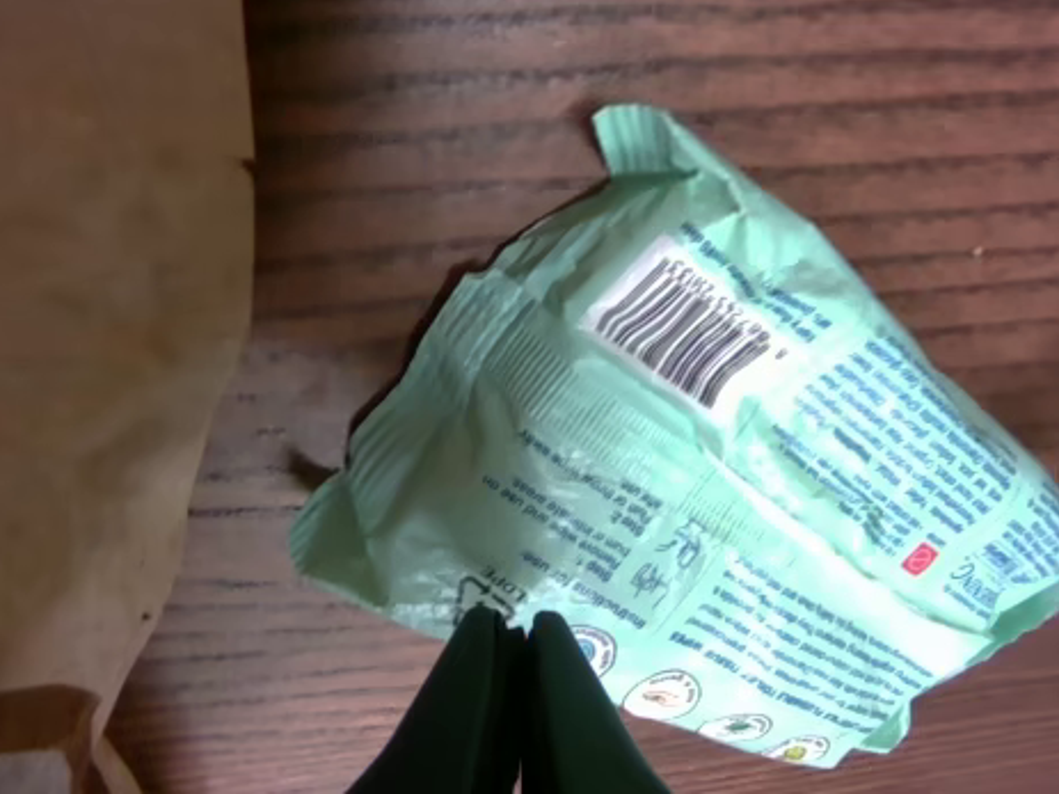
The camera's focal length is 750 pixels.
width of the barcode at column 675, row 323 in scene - 0.5 inches
